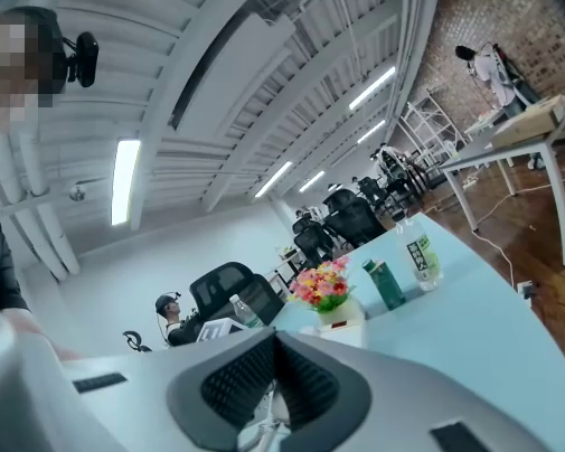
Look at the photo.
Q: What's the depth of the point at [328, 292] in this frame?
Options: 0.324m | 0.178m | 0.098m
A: 0.324m
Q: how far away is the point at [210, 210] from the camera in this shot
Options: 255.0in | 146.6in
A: 146.6in
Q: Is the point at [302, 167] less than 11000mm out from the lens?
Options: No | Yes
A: Yes
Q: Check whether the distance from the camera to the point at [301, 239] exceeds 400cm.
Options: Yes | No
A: No
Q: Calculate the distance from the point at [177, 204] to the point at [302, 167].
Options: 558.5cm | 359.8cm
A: 359.8cm
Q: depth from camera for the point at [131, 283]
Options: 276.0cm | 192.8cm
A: 192.8cm
